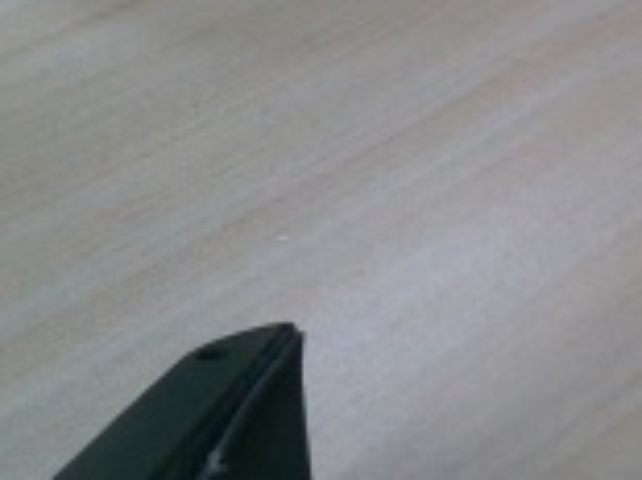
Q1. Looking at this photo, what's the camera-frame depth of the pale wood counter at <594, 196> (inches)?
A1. The pale wood counter at <594, 196> sits about 6.0 inches away.

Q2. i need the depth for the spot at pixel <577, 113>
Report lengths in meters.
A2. The camera is 0.162 meters from the spot at pixel <577, 113>.

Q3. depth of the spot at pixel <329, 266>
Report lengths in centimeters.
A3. The camera is 14.5 centimeters from the spot at pixel <329, 266>.

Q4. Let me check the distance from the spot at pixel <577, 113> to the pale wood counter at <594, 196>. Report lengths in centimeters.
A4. Somewhere around 1.8 centimeters.

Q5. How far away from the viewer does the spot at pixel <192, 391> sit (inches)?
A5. I'd estimate 3.4 inches.

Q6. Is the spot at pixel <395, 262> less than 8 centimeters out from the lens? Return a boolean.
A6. false

